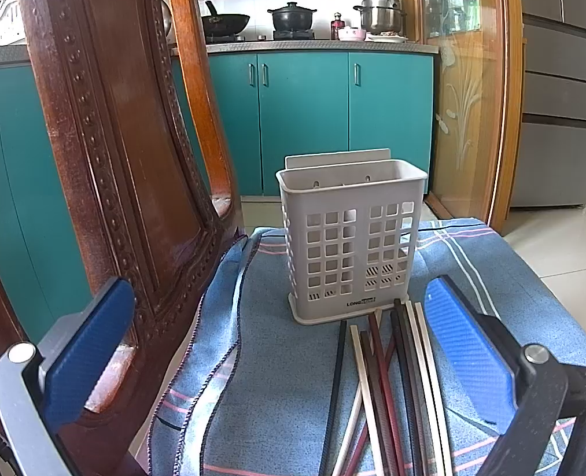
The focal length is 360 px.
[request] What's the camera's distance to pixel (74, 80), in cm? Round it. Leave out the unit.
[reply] 18
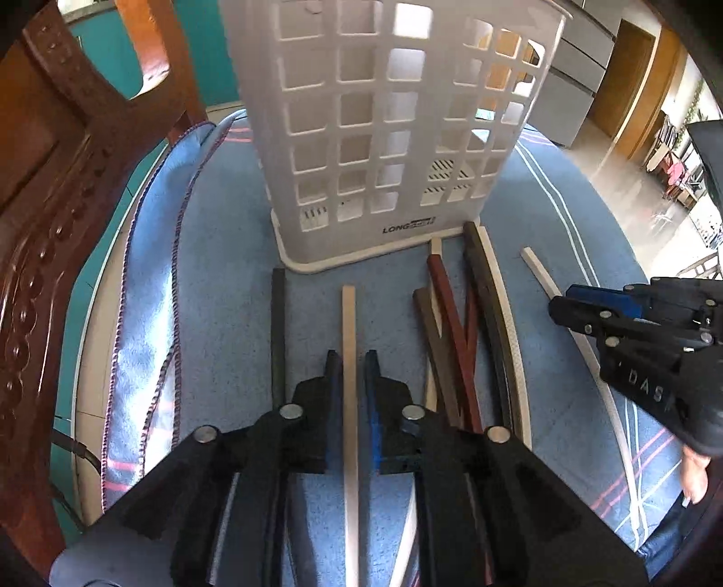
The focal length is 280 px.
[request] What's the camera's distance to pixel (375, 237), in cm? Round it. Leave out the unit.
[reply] 15
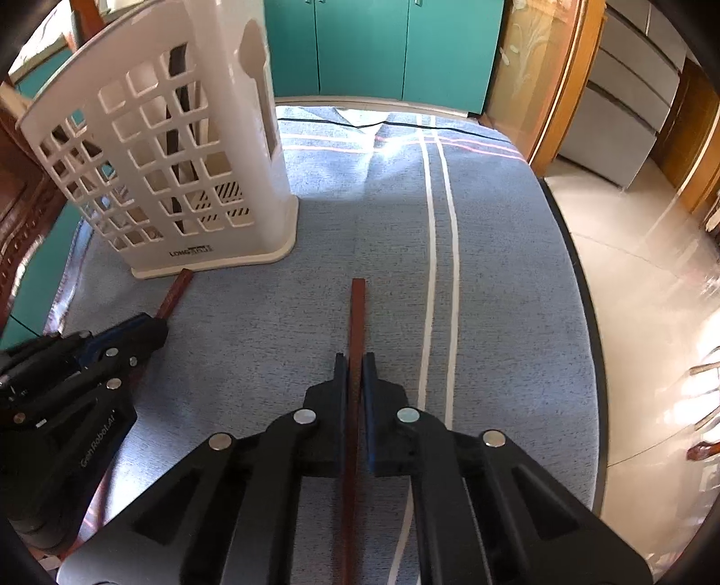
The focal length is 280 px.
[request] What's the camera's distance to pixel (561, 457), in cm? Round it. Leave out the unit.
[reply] 9
